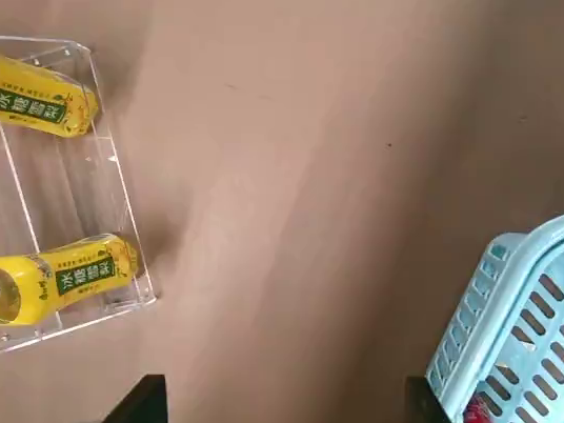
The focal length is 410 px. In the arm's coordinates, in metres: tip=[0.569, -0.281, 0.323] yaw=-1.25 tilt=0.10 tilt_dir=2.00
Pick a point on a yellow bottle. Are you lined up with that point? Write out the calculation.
Yellow bottle: pixel (17, 290)
Spot straight below the gripper: (334, 255)
Gap right in the image ≈ -0.249 m
Gap up in the image ≈ -0.006 m
Image right, in the arm's axes = (cos(yaw), sin(yaw)) = (cos(-1.25), sin(-1.25)) = (0.315, -0.949)
Image up, in the arm's axes = (-sin(yaw), cos(yaw)) = (0.949, 0.315)
Move = gap right × image right + gap up × image up = -0.249 × (0.315, -0.949) + (-0.006) × (0.949, 0.315) = (-0.084, 0.234) m
Target = tip + move = (0.569, -0.281) + (-0.084, 0.234) = (0.485, -0.047) m
Distance to move = √((-0.084)² + 0.234²) = 0.249 m
Lined up (within 0.02 m)? 0.249 ≥ 0.02, so no
